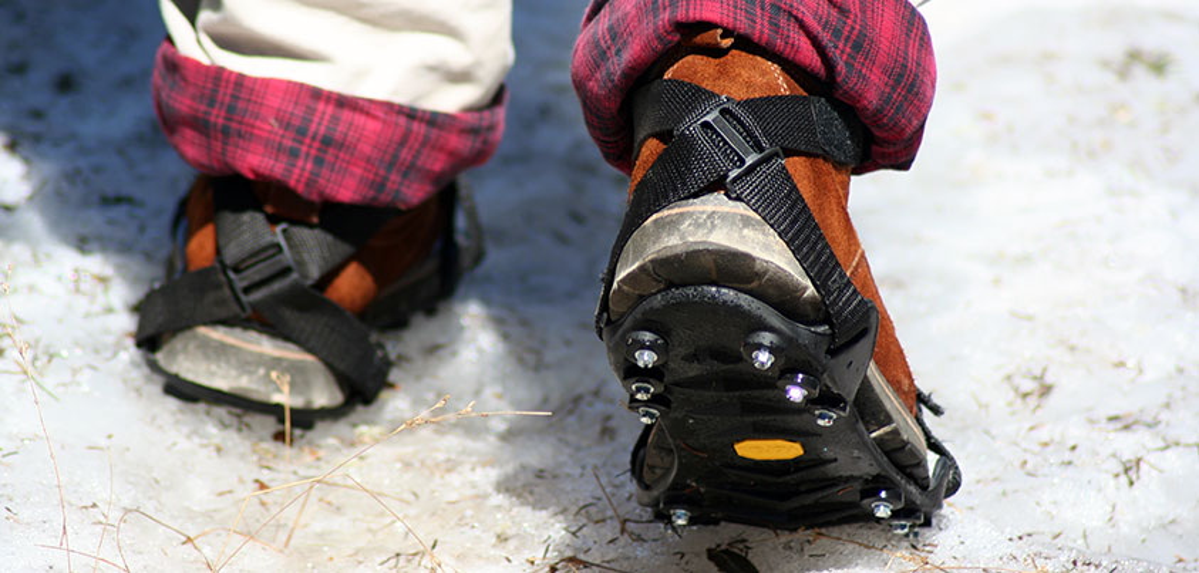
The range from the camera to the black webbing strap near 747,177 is 580 mm.
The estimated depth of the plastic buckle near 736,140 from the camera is 589 mm.
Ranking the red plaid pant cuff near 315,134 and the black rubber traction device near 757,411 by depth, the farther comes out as the red plaid pant cuff.
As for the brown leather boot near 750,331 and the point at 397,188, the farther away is the point at 397,188.
